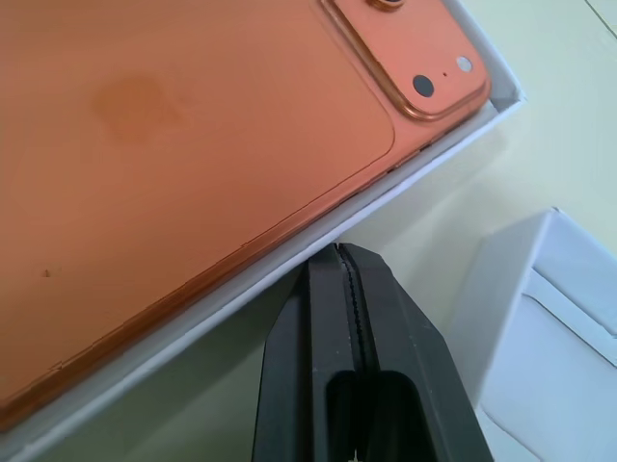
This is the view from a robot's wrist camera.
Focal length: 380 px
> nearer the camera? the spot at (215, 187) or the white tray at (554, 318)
The spot at (215, 187)
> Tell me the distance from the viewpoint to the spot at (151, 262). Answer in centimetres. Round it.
7 centimetres
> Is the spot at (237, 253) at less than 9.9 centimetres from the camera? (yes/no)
Yes
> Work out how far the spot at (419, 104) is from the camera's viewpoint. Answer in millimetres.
101 millimetres
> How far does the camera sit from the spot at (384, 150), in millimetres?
94 millimetres
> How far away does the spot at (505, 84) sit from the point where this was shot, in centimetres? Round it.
12 centimetres
